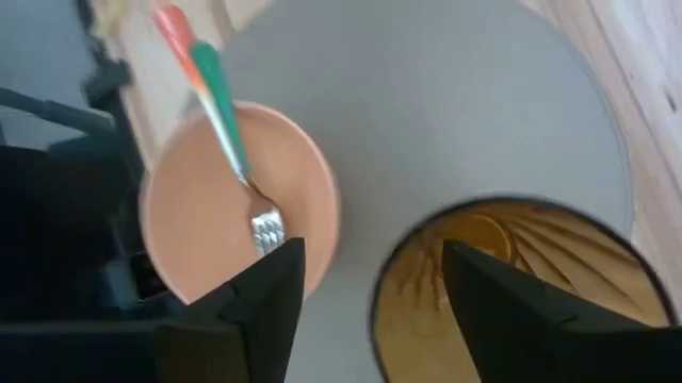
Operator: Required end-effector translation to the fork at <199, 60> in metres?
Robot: left by 0.097, up by 0.058 and forward by 0.127
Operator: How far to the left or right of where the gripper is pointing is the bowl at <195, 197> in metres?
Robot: left by 0.124
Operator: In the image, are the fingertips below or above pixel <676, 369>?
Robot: above
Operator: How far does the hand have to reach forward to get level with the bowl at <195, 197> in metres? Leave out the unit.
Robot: 0.151
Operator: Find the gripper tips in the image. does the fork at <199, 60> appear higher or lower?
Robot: higher
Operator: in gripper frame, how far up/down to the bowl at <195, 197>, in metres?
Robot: down by 0.040
